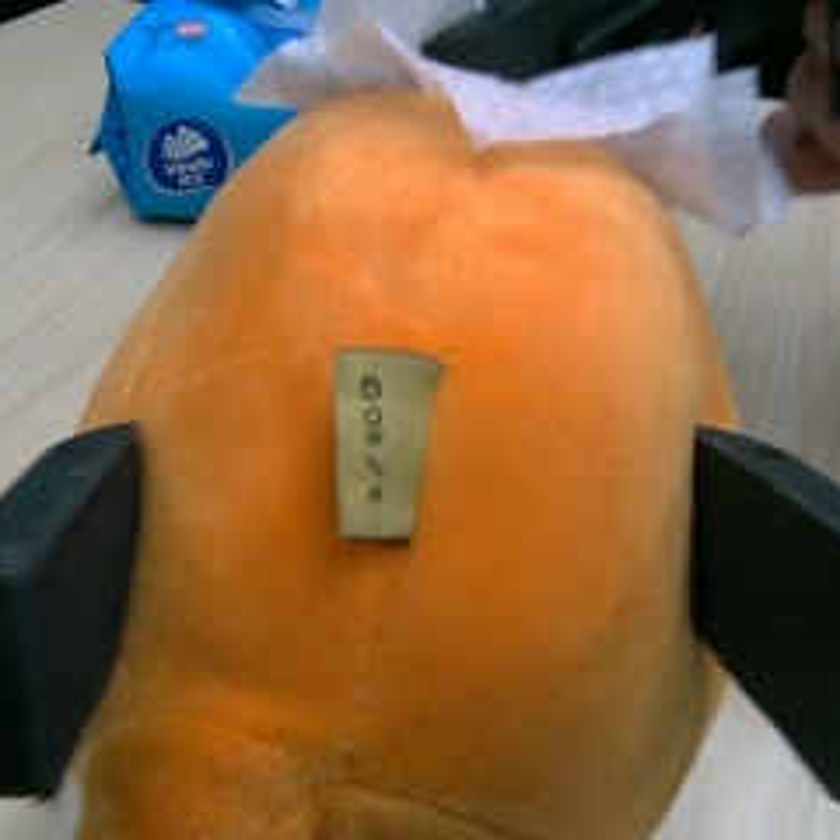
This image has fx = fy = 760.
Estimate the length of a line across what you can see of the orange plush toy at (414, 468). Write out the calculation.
Real span ≈ 6.1 cm
Edges: (147, 463), (686, 474)
Span in pixels = √((686 - 147)² + (474 - 463)²) = 539 px
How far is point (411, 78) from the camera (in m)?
0.11
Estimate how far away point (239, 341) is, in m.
0.09
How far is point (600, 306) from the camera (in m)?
0.08
